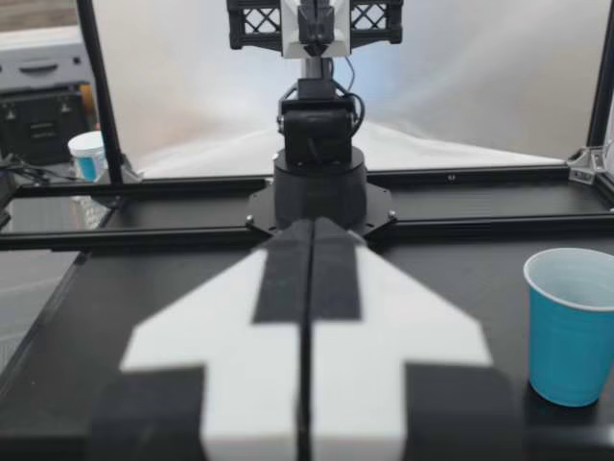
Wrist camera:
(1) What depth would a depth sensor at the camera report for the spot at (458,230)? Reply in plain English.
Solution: Close to 808 millimeters.
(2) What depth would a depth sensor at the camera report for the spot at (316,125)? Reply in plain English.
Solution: Close to 711 millimeters.
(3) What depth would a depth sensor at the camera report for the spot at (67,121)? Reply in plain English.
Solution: Close to 3297 millimeters.
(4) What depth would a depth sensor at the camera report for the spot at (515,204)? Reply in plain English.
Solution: Close to 887 millimeters.
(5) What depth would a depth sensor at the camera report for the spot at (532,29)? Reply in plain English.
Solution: Close to 930 millimeters.
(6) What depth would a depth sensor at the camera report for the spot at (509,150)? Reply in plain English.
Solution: Close to 1027 millimeters.
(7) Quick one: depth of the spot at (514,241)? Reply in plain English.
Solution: The camera is 787 millimeters from the spot at (514,241).
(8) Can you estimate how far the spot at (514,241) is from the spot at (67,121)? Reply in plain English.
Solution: That's roughly 3017 millimeters.
